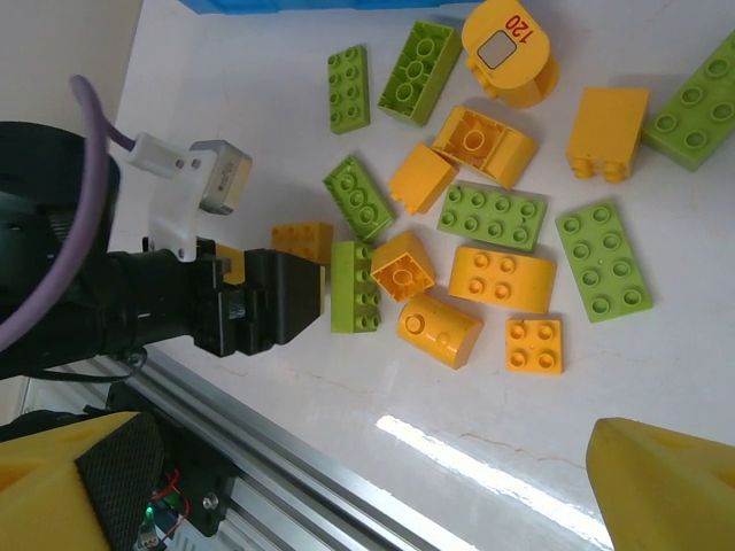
From the camera's spot, on which side of the orange block at pixel (440,330) should I tell someone to look for the green lego at pixel (613,292), right or left? Answer: right
If the photo were cut vertically halfway between the orange block at pixel (440,330) and the green lego at pixel (613,292), would the green lego at pixel (613,292) be on the left or right piece? Answer: right
